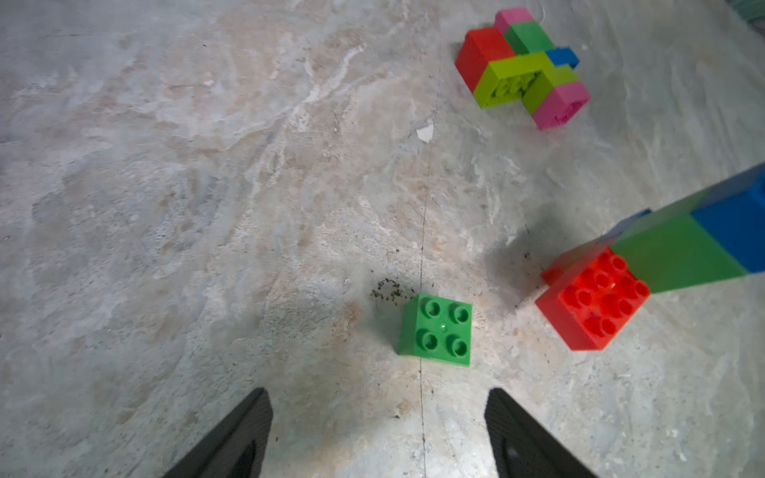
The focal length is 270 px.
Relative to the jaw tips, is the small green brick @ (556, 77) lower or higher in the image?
higher
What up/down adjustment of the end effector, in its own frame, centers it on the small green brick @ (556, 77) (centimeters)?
10.5 cm up
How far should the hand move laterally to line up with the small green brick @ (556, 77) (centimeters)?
16.3 cm to the right
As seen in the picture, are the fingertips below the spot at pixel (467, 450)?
no
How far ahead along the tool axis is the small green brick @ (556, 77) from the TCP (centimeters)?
~22.0 cm
